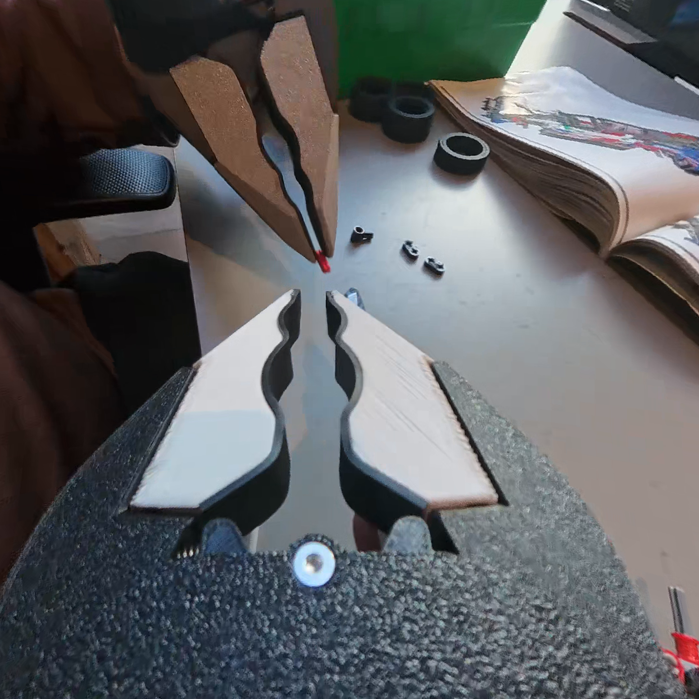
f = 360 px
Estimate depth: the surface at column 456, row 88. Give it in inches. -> 14.3 in.
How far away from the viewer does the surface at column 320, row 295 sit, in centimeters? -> Roughly 22.6 cm.
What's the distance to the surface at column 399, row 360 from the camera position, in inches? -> It's roughly 3.9 in from the lens.
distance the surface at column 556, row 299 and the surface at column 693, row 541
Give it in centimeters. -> That's roughly 13.7 cm.
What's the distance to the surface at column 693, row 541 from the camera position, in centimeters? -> Around 18.2 cm.
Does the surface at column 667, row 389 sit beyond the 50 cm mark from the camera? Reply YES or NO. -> NO.
